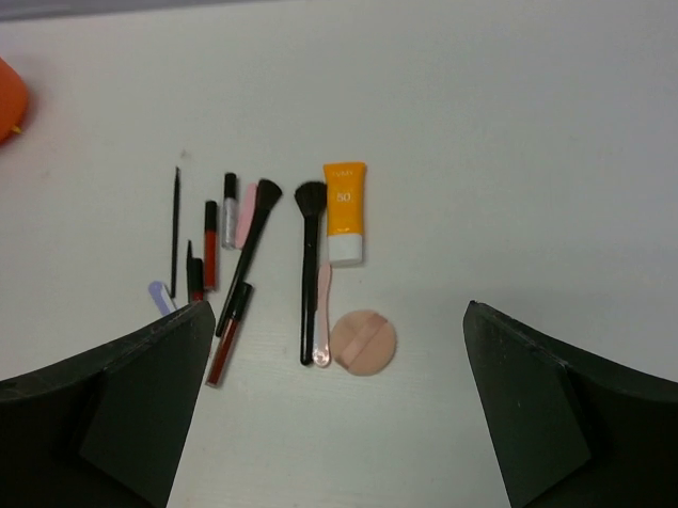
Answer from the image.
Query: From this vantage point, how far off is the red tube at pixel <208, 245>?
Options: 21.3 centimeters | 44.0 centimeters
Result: 44.0 centimeters
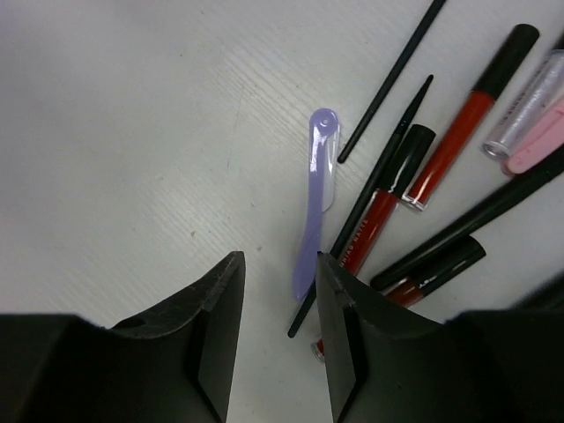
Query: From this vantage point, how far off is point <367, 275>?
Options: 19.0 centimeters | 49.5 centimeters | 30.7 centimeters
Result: 19.0 centimeters
